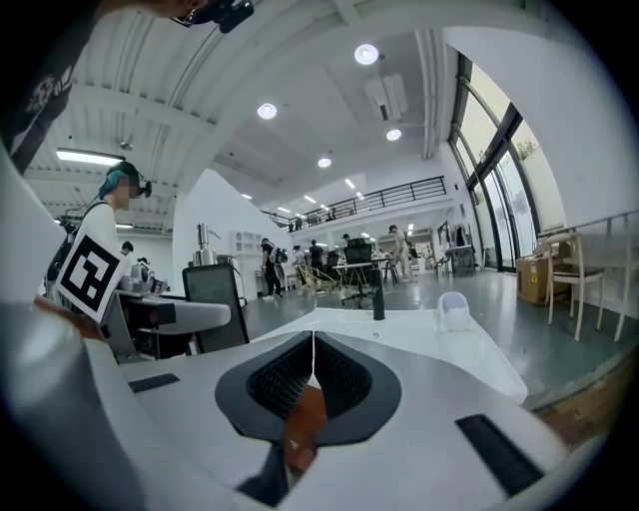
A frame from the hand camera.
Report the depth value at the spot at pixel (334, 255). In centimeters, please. ~424.8 cm
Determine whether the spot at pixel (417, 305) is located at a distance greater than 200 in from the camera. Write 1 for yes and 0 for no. 0
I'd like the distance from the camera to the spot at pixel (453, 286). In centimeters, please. ~227.4 cm
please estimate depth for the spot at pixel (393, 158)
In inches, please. ~207.0 in
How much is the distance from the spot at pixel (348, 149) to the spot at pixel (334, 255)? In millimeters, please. ~4631 mm
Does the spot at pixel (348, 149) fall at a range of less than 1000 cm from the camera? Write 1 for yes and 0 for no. 1
